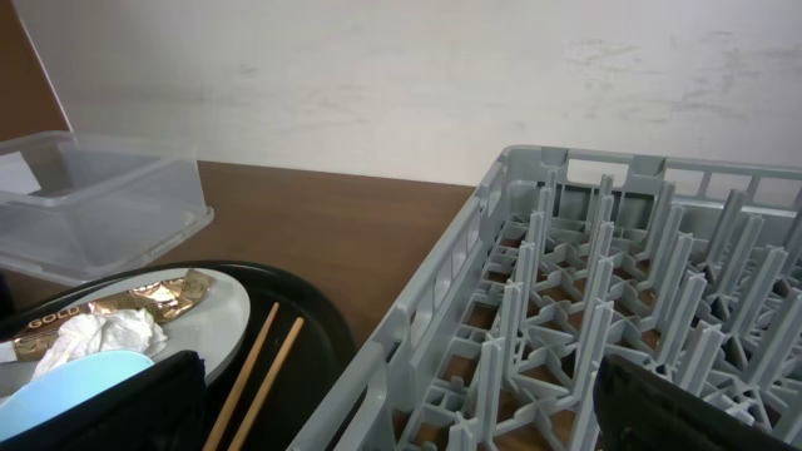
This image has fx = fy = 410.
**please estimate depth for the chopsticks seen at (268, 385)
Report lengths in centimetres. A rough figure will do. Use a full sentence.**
The distance between the lens and the chopsticks seen at (268, 385) is 30 centimeters.

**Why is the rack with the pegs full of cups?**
It isn't full of cups; the pegged rack is empty.

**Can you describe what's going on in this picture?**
A grey plastic dish rack with rows of upright pegs stands on a brown table against a pale wall. Beside it is a round black tray holding a plate with a gold wrapper and a crumpled tissue, a light blue item and a pair of wooden sticks. A clear plastic container sits behind the tray, and dark gripper fingers show at the bottom edge.

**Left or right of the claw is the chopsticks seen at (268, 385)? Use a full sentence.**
Relative to the gripper, the chopsticks seen at (268, 385) is on the left.

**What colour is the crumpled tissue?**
The crumpled tissue is white.

